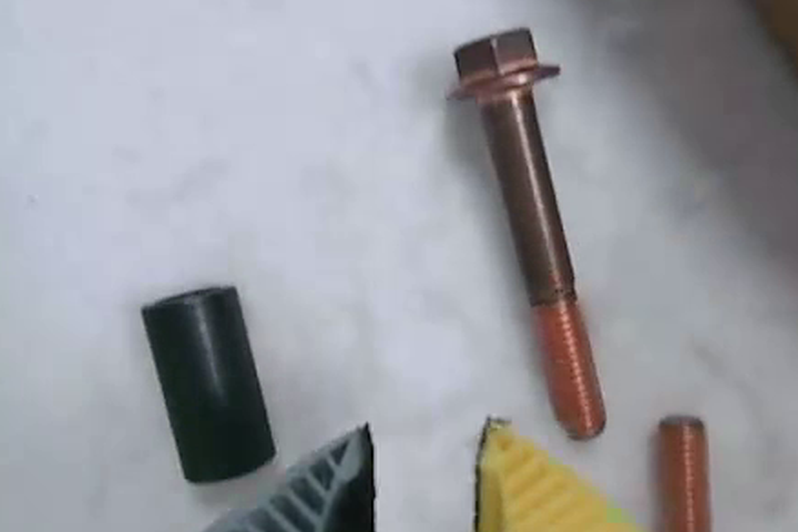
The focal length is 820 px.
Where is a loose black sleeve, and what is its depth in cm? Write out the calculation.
Location: (210, 383)
Opposite edges: (187, 292), (233, 477)
Size in pixels = sqrt((233 - 187)^2 + (477 - 292)^2) = 191 px
Real size: about 3.6 cm
Distance = focal length * real size / size in pixels = 820 * 3.6 / 191 = 15.5 cm
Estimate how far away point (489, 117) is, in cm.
14.8
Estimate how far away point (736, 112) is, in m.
0.157
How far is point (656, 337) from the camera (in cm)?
16.3
